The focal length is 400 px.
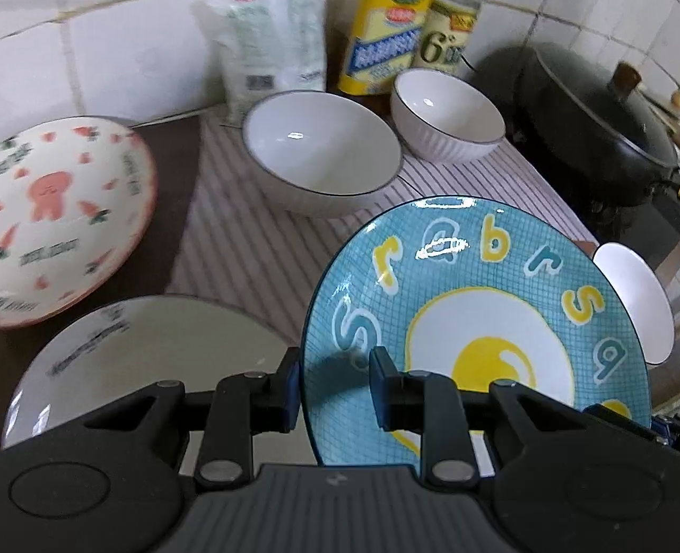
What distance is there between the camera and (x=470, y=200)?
198 millimetres

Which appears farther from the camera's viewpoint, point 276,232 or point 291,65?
point 291,65

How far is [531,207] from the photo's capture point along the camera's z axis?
38.2 centimetres

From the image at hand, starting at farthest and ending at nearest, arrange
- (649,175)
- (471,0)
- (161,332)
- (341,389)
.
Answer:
(649,175), (471,0), (161,332), (341,389)

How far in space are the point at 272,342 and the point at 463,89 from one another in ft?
1.112

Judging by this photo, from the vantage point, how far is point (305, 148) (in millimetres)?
316

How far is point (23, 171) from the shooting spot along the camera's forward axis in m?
0.258

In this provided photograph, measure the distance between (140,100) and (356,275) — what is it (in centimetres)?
29.0

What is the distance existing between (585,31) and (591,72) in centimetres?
24.5

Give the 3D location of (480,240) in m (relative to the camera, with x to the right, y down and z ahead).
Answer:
(0.075, -0.019, 0.204)

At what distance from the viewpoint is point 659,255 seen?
584mm

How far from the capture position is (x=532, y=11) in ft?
1.453

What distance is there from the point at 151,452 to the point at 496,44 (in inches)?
24.19

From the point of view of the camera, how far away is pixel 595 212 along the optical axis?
18.46 inches

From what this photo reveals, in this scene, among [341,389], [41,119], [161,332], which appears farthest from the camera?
[41,119]

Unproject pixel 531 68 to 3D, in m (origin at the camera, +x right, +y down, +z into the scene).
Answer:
(0.245, -0.264, 0.417)

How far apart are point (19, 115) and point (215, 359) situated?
288 millimetres

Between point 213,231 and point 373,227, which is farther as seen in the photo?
point 213,231

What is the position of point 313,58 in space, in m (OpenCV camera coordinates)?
(-0.024, -0.204, 0.334)

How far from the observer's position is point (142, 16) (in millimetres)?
248

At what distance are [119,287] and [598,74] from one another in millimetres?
596

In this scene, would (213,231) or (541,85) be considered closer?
(213,231)

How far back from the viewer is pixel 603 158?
1.222 ft
